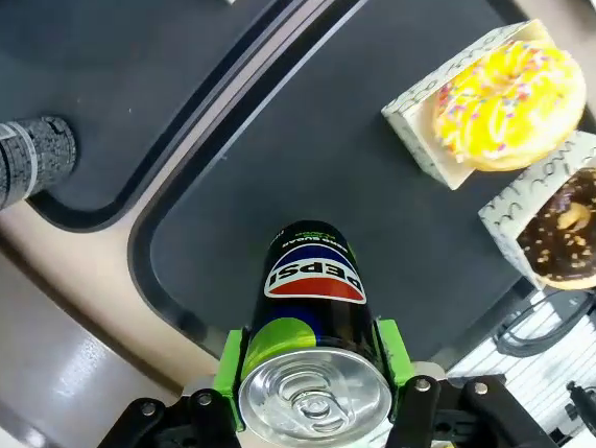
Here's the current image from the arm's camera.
What's the distance from my viewpoint to pixel (52, 290) (centimetres)? Round it. Reply in plain English.

Estimated at 27 centimeters.

Compared with the can at (312, 326), is pixel (12, 230) farther from the camera? True or false?

true

Please report the distance between the lens and pixel (182, 353). (in centimetres) Round it. Reply in plain English.

It's 29 centimeters away.

Which is the far one, pixel (578, 2) or pixel (24, 429)? Reply in plain English.

Pixel (24, 429) is further away.

Quick one: depth of pixel (523, 370) (centimetres)? Round it. Reply in plain English.

50 centimeters, roughly.

What's the distance from my viewpoint to pixel (588, 248) (centimetres)? Round it. Reply in plain English.

Maybe 18 centimeters.

